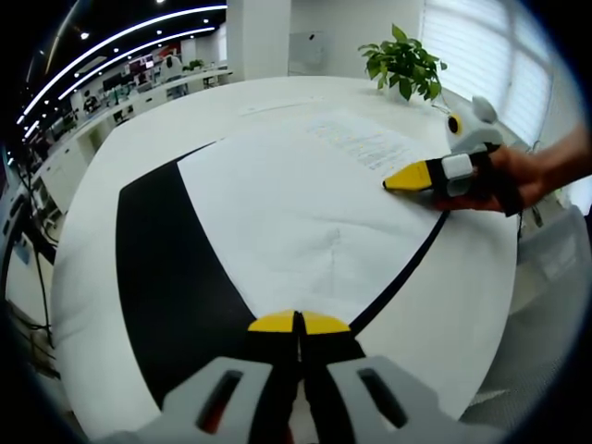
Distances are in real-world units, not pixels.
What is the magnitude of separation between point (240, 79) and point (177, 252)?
292.8cm

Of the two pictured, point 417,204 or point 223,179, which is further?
point 223,179

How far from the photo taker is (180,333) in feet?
0.35

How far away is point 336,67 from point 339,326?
3.25 m

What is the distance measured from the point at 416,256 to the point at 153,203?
29.5cm

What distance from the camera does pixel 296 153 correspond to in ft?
0.82

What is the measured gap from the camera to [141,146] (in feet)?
1.01

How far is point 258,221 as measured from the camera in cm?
17.3

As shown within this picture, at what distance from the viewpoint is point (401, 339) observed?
10.9 centimetres

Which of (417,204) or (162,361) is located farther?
(417,204)

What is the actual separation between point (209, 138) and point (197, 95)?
1.861 ft

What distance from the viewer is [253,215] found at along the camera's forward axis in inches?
7.03

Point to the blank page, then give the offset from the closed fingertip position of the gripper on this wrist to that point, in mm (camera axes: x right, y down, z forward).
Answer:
(305, 213), offset (3, -67, 64)

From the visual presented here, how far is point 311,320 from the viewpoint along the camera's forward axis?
0.301 feet

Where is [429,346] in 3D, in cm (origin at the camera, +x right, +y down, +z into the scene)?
(10.1, 9.6, 10.1)

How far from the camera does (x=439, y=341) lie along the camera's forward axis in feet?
0.34

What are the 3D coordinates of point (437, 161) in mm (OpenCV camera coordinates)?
(139, -60, 151)

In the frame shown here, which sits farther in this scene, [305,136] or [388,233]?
[305,136]
